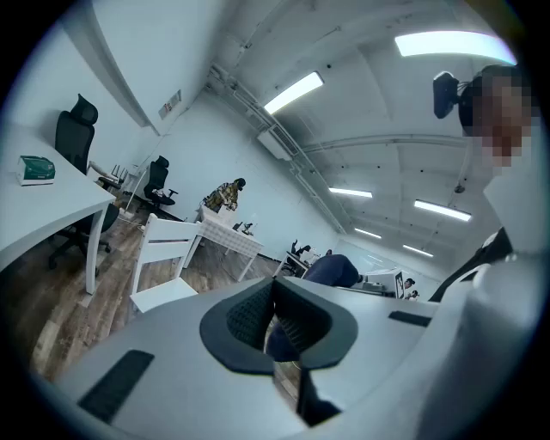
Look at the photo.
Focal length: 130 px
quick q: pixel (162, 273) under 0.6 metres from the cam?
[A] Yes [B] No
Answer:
[B] No
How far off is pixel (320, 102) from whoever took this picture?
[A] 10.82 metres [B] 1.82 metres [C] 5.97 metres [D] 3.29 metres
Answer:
[B] 1.82 metres
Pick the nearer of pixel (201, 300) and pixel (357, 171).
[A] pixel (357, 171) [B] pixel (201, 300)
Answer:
[B] pixel (201, 300)
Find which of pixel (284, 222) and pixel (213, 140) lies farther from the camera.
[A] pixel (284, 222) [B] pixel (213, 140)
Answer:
[A] pixel (284, 222)
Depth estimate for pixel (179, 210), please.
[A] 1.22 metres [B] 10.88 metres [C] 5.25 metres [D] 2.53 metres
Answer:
[D] 2.53 metres
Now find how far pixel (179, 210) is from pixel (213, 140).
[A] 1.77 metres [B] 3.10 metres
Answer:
[A] 1.77 metres
